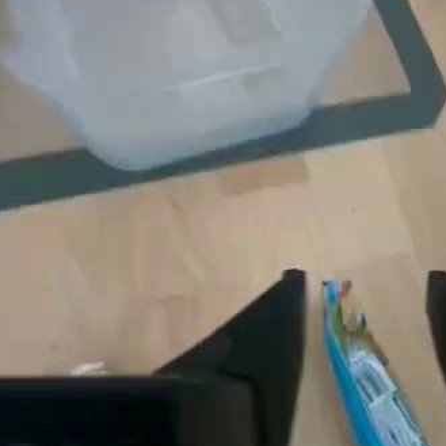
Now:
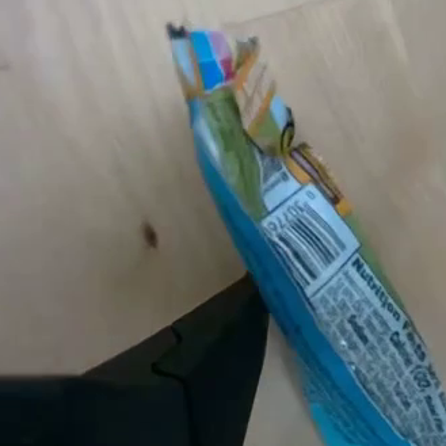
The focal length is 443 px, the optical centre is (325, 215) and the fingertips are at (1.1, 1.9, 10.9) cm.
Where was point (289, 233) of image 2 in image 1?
[364, 377]
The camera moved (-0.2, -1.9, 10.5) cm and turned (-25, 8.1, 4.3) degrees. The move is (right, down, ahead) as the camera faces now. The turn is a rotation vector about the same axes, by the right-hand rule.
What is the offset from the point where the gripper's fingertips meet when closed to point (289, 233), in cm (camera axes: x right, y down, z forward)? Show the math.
Same point in image 1: (364, 377)
Lens distortion: small
Corrected for the turn = (364, 377) rotated by (25, -8.1, -4.3) degrees = (304, 176)
Shift in y = 176 − 233 = -57 px
Pixels from centre = 176 − 215 = -39 px
Depth = (focal length × move down − pixels from centre × move ahead) ÷ shift = (443 × (-1.9) − (-39) × 10.5) ÷ (-57) = (-841.7 − (-409.5)) ÷ (-57) = -432.2 ÷ (-57) = 7.6 cm
Right of the camera = (x − centre x) × depth ÷ focal length = (289 − 325) × 7.6 ÷ 443 = -0.6 cm
Down from the camera = (y − centre y) × depth ÷ focal length = (233 − 215) × 7.6 ÷ 443 = 0.3 cm
From the fingertips = (right, down, depth) − fingertips = (-0.6, 0.3, 7.6) − (1.1, 1.9, 10.9) = (-1.7, -1.6, -3.3) cm
Between the fingers? no
